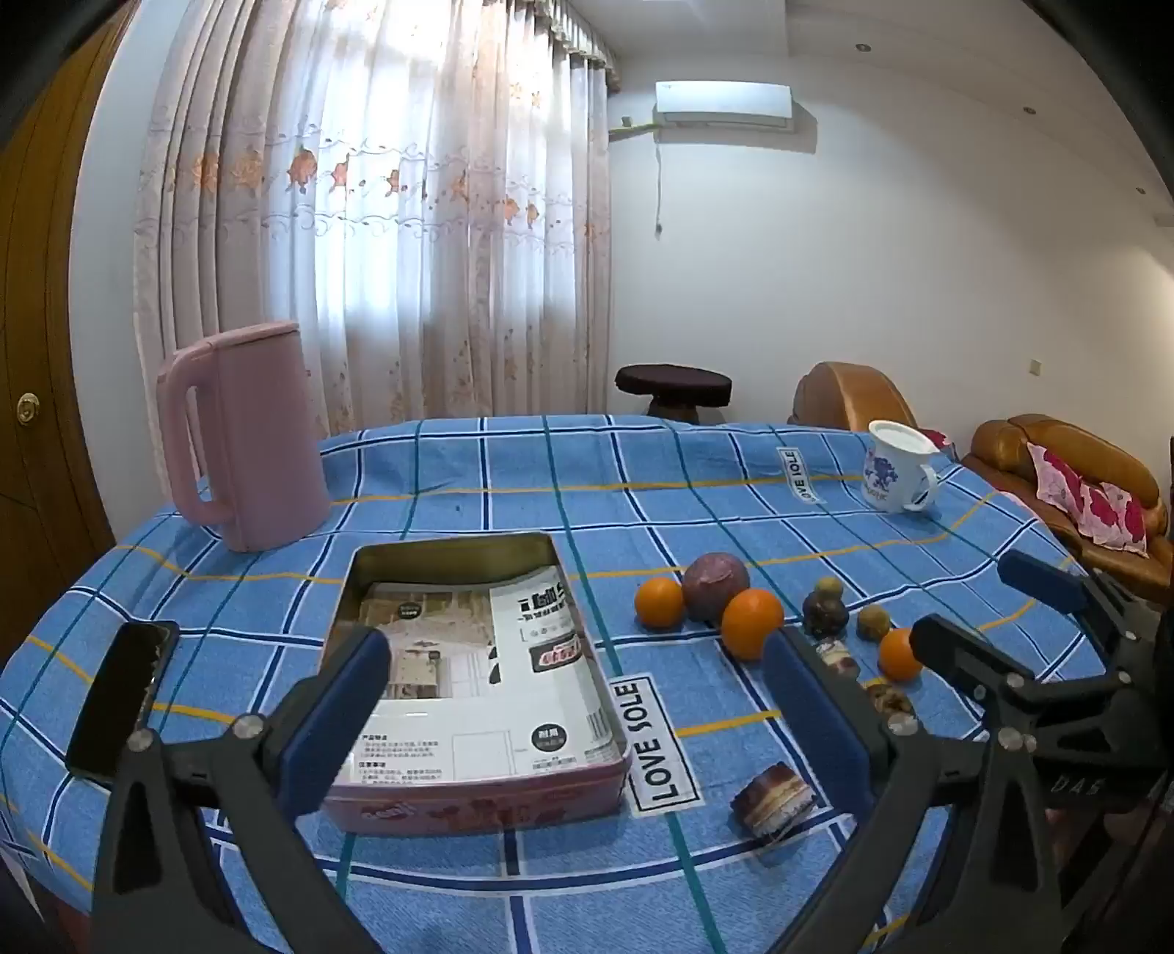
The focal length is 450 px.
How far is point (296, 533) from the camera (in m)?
0.390
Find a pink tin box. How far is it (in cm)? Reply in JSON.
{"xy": [495, 723], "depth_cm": 22.7}
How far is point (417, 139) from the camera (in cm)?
101.1
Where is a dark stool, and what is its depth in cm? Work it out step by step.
Location: (679, 389)
Edge pixels: (614, 381), (729, 402)
Span in pixels = √((729 - 614)² + (402 - 381)²) = 117 px
Actual span ≈ 58.8 cm
Depth = focal length · actual span / span in pixels = 450 · 58.8 / 117 = 226.2 cm
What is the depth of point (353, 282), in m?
1.063
